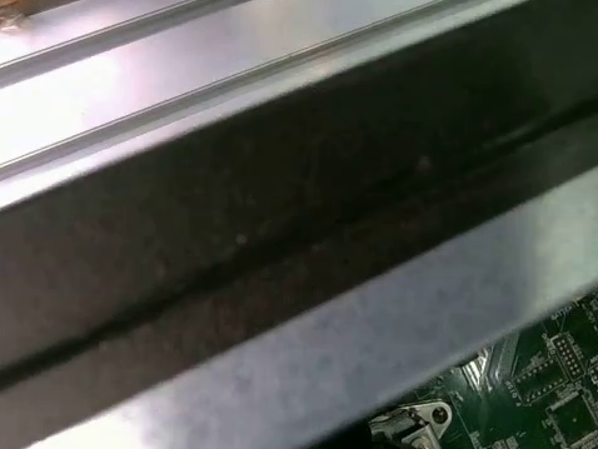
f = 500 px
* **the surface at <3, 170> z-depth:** 19.3 cm
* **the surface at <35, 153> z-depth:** 19.6 cm
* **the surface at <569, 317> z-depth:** 18.5 cm
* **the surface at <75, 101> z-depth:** 20.1 cm
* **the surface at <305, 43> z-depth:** 21.7 cm
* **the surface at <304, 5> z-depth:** 22.0 cm
